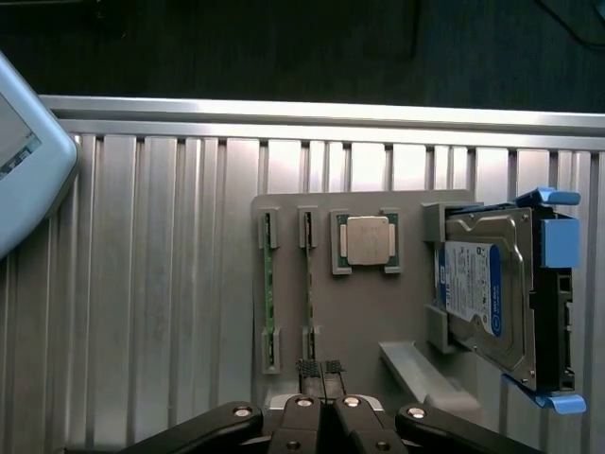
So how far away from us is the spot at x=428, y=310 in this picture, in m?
0.340 m

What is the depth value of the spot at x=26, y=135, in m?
0.315 m

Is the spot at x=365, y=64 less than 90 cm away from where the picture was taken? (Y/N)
N

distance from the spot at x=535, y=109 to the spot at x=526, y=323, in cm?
131.2 cm

